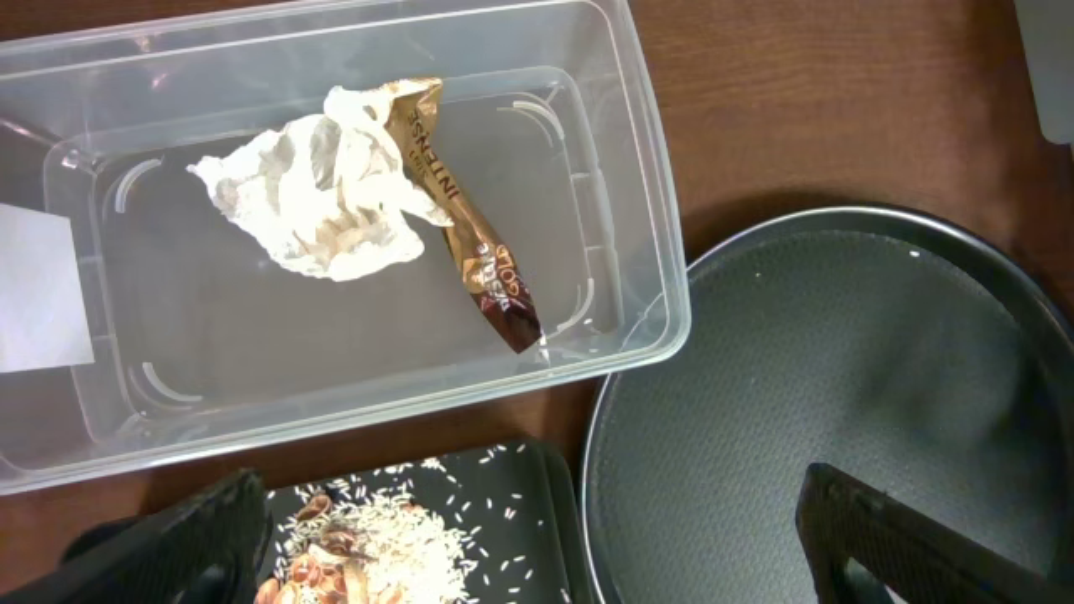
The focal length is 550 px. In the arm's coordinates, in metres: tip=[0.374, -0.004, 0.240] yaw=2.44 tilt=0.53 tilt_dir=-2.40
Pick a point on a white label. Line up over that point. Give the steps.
White label: at (42, 311)
Spot straight below the gripper: (510, 400)
Offset right in the picture ≈ -0.234 m
Offset up in the picture ≈ 0.039 m
Picture right, in the arm's axes = (cos(yaw), sin(yaw)) = (cos(2.44), sin(2.44)) = (-0.764, 0.645)
Picture up, in the arm's axes = (-sin(yaw), cos(yaw)) = (-0.645, -0.764)
Move = offset right × picture right + offset up × picture up = -0.234 × (-0.764, 0.645) + 0.039 × (-0.645, -0.764) = (0.154, -0.181) m
Target = tip + move = (0.374, -0.004) + (0.154, -0.181) = (0.528, -0.185) m
Distance to move = √(0.154² + (-0.181)²) = 0.238 m
Lined up to begin with (within 0.02 m)? 0.238 ≥ 0.02, so no
